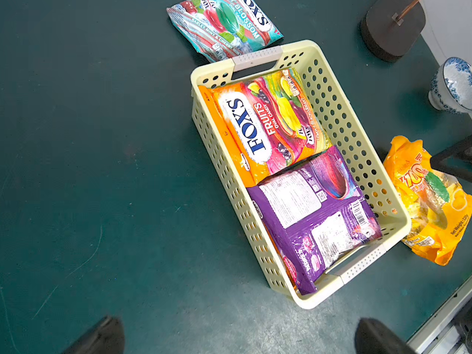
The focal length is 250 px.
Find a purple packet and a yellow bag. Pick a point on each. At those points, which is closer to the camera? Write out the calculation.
Purple packet: at (314, 211), depth ≈ 31.4 cm
Yellow bag: at (436, 201), depth ≈ 40.8 cm
Compare the depths: 31.4 < 40.8
Closer: purple packet
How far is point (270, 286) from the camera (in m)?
0.346
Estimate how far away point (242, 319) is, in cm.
32.8
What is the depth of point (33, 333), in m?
0.264
